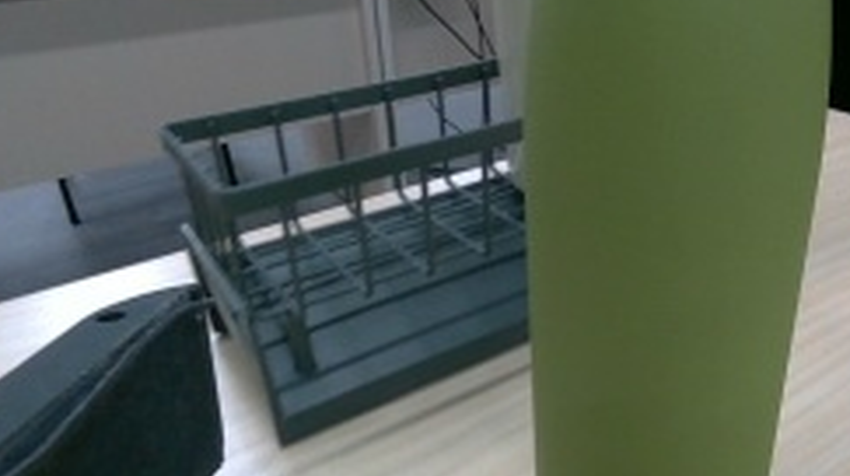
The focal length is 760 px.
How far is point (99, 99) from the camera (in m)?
1.38
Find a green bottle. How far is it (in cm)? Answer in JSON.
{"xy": [676, 78], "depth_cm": 14.6}
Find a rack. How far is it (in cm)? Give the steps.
Position in the image: (407, 295)
Edge pixels: (333, 95), (399, 392)
Apparent size = √((399 − 333)² + (392 − 95)²) = 304 px
Actual size ≈ 13.7 cm
Depth = focal length × actual size / apparent size = 760 × 13.7 / 304 = 34.2 cm
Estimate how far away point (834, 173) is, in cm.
50.8
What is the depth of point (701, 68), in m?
0.14
